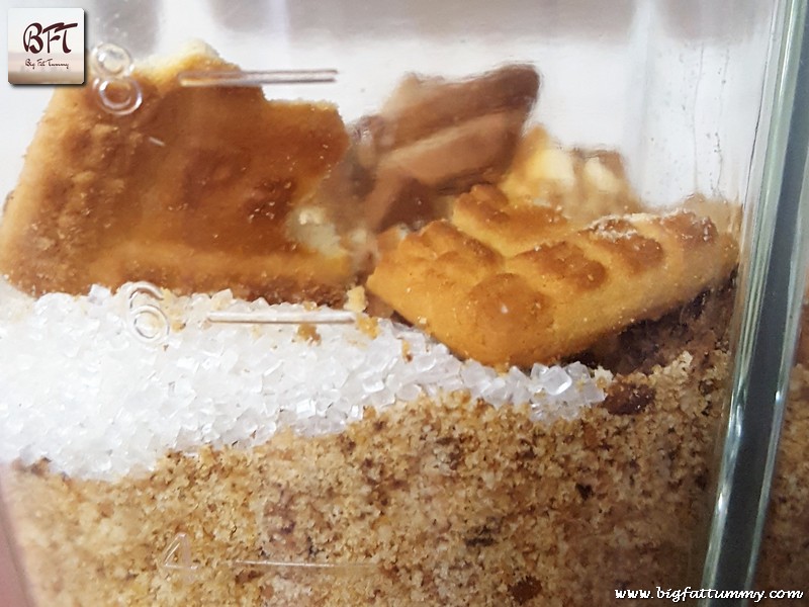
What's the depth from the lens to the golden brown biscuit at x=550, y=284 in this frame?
~8.2 centimeters
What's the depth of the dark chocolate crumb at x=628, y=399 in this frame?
~8.7 centimeters
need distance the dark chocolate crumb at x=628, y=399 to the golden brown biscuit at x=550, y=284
~1.3 centimeters
